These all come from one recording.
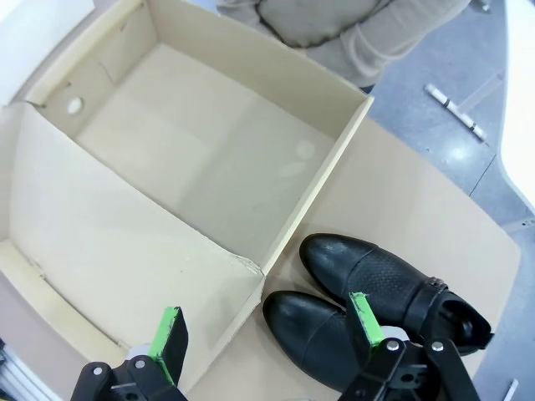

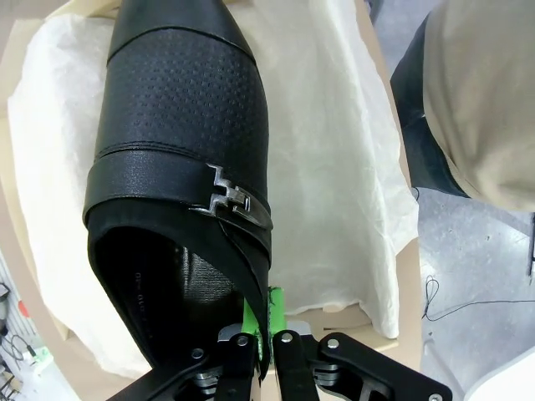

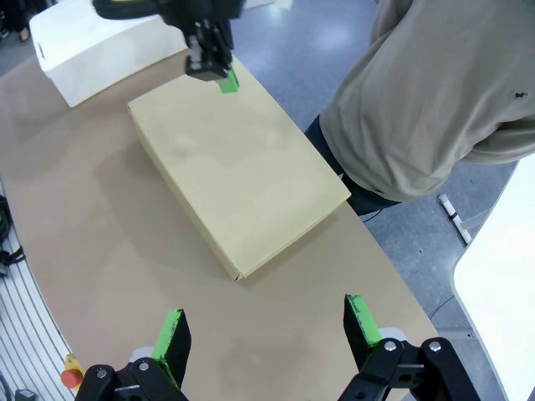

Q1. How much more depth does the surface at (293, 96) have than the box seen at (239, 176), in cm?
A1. About 143 centimeters

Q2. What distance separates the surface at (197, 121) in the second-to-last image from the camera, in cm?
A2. About 12 centimeters

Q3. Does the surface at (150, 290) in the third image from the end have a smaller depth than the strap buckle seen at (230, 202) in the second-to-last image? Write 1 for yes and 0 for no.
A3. 0

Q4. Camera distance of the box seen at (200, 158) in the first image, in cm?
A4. About 39 centimeters

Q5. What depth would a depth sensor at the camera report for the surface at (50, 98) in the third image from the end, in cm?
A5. About 29 centimeters

